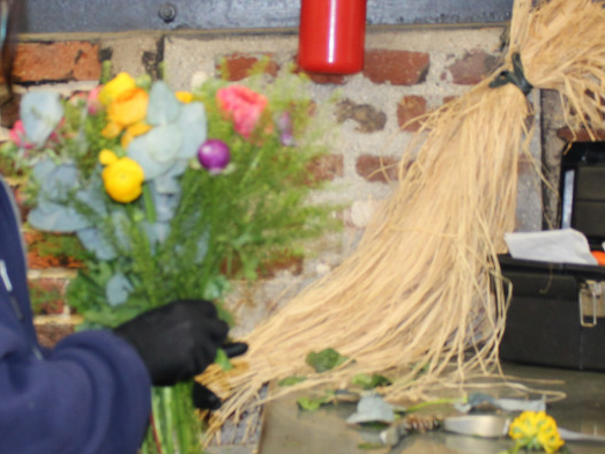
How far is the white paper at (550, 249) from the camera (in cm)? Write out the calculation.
Opposite edges: (505, 241), (589, 246)
Actual size ≈ 14.5 cm
Size in pixels = sqrt((589 - 505)^2 + (246 - 241)^2) = 84 px
Focal length ≈ 1180 px
Distance from the camera = focal length * actual size / size in pixels = 1180 * 14.5 / 84 = 203.7 cm
